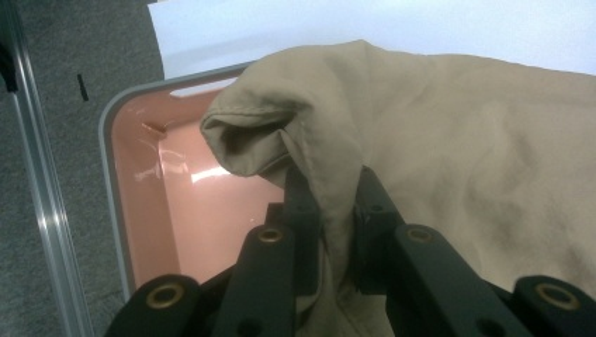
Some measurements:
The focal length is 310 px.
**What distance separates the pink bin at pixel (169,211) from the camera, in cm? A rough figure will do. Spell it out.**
Thirty-three centimetres.

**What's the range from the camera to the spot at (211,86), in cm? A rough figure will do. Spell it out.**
Twenty-nine centimetres.

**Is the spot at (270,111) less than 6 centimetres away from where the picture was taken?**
Nope.

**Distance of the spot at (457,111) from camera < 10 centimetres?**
Nope.

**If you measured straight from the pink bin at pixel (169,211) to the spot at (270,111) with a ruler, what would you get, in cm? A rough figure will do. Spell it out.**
Twenty-eight centimetres.

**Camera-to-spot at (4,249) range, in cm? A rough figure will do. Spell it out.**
Ninety-nine centimetres.

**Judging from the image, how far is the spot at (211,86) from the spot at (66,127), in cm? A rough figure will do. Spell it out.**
One hundred two centimetres.

